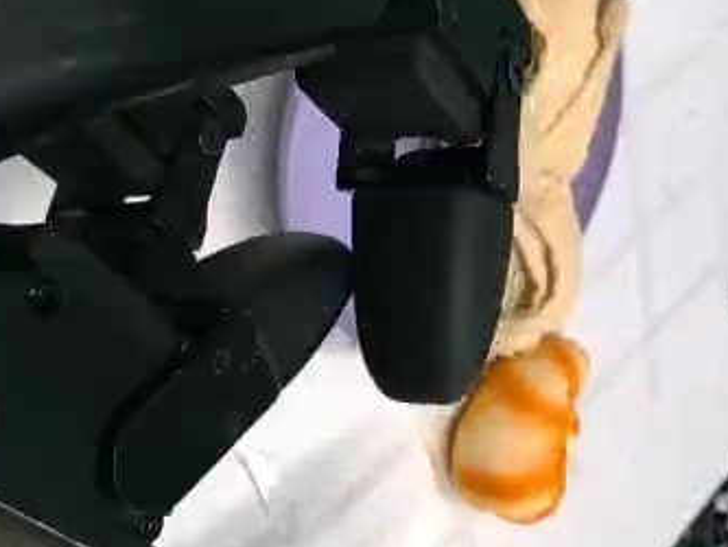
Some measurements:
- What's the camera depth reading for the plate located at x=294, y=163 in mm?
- 305 millimetres.
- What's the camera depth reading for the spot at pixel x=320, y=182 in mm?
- 322 millimetres.
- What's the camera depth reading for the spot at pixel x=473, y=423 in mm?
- 442 millimetres.
